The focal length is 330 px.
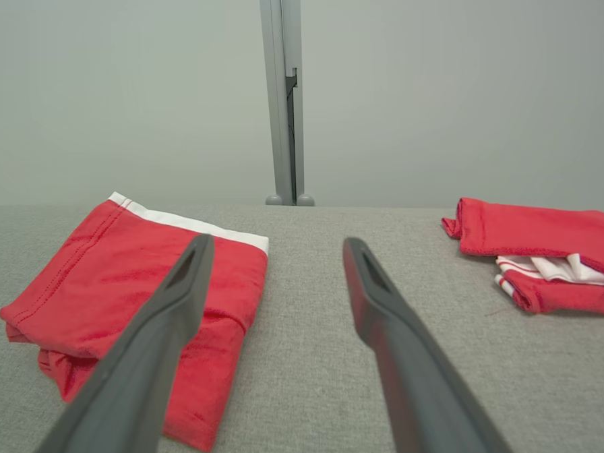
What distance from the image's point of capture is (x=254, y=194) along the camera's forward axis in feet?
2.388

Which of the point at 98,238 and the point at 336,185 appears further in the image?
the point at 336,185

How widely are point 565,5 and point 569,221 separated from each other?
0.410 m

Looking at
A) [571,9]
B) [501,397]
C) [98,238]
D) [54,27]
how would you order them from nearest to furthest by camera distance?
[501,397] < [98,238] < [571,9] < [54,27]

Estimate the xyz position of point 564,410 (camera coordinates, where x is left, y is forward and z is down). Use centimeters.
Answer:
(-15.2, 19.1, 10.6)

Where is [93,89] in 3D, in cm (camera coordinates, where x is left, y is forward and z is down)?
(43.1, 64.4, -28.3)

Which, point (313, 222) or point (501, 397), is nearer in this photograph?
point (501, 397)

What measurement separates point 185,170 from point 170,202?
0.318 ft

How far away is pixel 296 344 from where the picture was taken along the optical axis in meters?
0.229

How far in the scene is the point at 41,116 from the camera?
68.8 centimetres

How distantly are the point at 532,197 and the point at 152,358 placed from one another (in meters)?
0.772

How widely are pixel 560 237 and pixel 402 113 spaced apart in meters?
0.385

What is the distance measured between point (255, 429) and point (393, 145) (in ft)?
1.873

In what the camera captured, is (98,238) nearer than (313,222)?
Yes

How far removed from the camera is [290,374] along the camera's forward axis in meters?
0.210

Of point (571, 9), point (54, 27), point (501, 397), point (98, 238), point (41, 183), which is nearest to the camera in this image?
point (501, 397)

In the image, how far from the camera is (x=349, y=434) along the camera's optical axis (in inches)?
7.10

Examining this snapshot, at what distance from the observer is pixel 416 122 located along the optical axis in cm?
61.6

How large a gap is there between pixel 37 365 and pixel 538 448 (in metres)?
0.316

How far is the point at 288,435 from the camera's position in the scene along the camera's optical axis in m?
0.179

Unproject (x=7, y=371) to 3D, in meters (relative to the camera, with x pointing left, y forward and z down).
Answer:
(0.207, 0.211, 0.102)

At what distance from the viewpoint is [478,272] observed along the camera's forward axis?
0.296 m

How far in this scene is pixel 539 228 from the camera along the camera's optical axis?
1.026 ft
